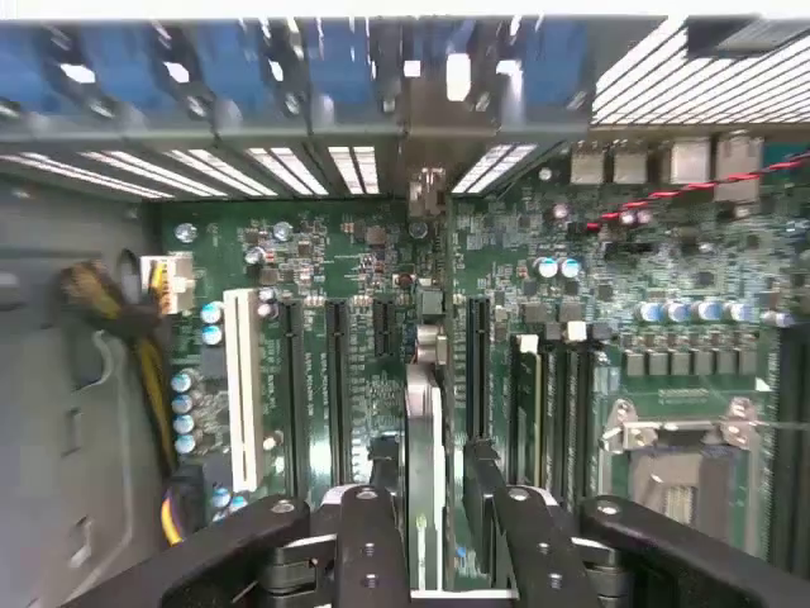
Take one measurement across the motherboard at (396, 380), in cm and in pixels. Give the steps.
Physical size ≈ 27.4 cm
Edges: (173, 406), (779, 338)
Size in pixels = √((779 - 173)² + (406 - 338)²) = 610 px
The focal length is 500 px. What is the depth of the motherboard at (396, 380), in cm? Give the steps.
Depth = focal length · physical size / size in pixels = 500 · 27.4 / 610 = 22.5 cm
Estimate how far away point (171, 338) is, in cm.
21.7
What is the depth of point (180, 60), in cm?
9.1
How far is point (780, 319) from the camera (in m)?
0.22
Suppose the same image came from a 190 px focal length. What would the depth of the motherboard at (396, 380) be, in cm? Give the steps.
Depth = focal length · physical size / size in pixels = 190 · 27.4 / 610 = 8.5 cm
